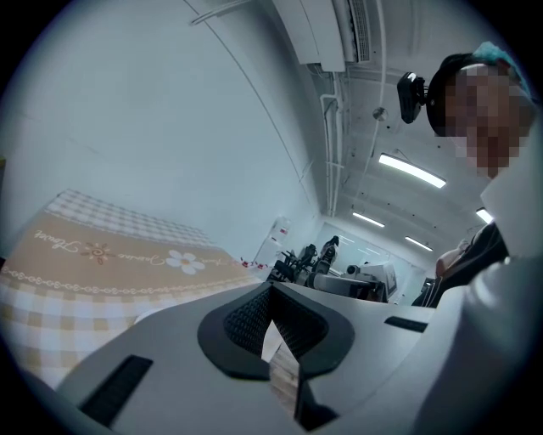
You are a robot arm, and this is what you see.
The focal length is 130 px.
Prompt: Is point 246,161 more remote from the camera than point 358,128? True or false?
Response: false

Prompt: Let me check the distance from point 355,162 to point 190,119.
Response: 3.90 meters

Prompt: Depth reading at point 355,162?
Response: 3.10 meters

Prompt: Along the viewing direction, how far away is point 303,196?
Response: 2.84 meters

Prompt: Compare point 195,232 with point 265,140: which one is closer to the camera?
Response: point 195,232

Prompt: So how far away from us is point 190,119 in this picture?
Response: 0.69 meters

